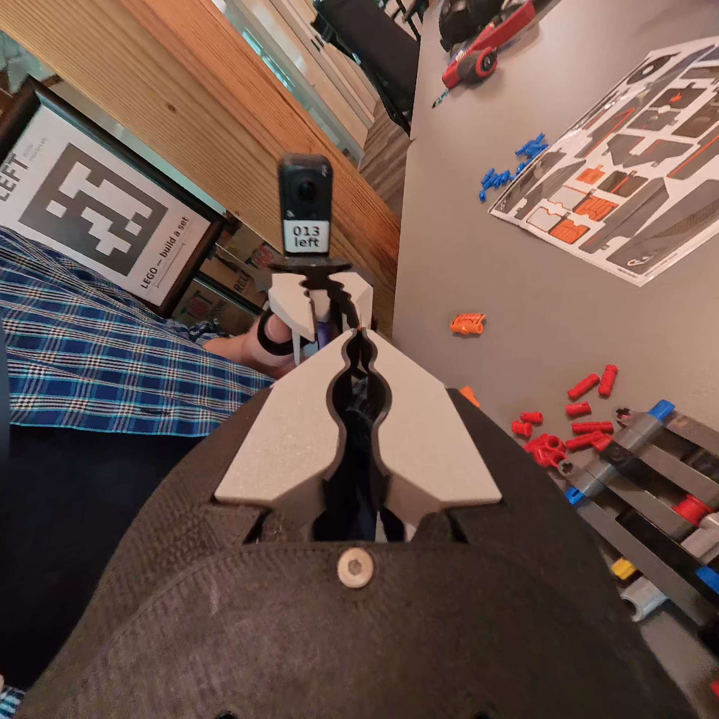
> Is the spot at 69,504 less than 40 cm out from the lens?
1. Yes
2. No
1
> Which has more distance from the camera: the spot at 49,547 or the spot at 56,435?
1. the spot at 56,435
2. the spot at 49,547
1
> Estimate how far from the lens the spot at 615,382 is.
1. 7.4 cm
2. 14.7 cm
2
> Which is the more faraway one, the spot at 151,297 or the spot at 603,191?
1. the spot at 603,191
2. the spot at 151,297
2
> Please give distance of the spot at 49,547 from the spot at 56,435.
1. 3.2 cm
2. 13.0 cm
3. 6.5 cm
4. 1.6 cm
3
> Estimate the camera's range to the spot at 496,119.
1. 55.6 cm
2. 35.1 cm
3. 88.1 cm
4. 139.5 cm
2
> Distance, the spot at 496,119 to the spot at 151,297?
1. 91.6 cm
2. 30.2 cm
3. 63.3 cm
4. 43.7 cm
3
